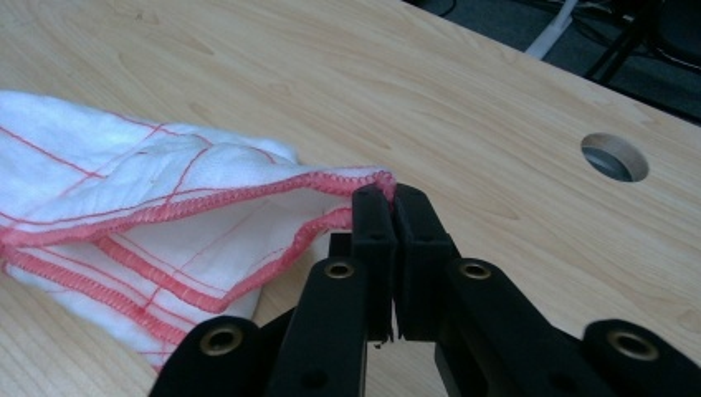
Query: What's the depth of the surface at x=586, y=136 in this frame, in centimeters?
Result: around 28.4 cm
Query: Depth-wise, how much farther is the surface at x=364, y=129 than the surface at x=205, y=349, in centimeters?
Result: around 21.3 cm
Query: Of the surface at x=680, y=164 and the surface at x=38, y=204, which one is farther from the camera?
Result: the surface at x=680, y=164
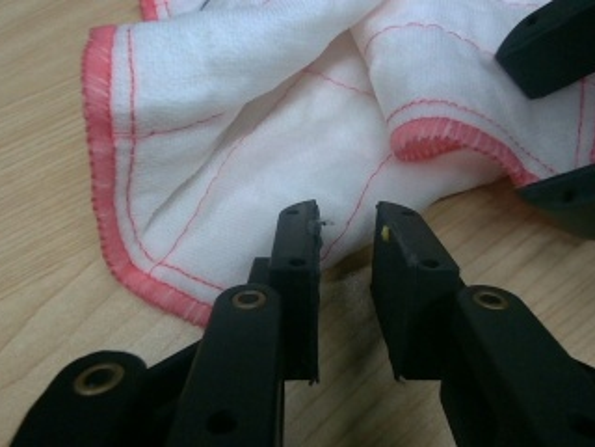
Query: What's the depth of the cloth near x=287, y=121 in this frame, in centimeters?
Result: around 12.8 cm
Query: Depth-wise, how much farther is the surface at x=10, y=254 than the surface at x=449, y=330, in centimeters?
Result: around 6.0 cm
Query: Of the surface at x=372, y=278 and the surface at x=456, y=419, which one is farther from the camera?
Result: the surface at x=372, y=278
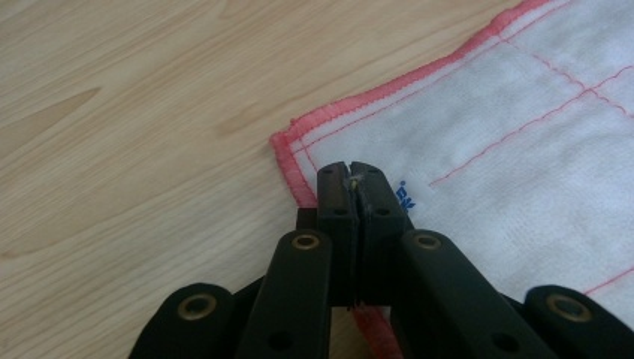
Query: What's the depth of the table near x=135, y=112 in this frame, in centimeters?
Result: around 13.7 cm
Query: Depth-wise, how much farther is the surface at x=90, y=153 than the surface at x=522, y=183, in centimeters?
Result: around 2.2 cm
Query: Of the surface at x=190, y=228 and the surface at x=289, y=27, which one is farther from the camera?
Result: the surface at x=289, y=27
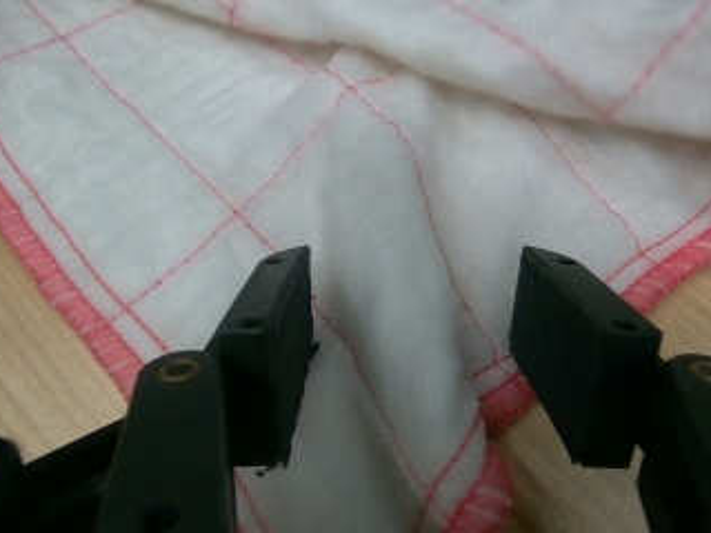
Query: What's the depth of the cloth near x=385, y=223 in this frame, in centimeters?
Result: around 10.7 cm
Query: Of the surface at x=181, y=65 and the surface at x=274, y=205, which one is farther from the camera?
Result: the surface at x=181, y=65
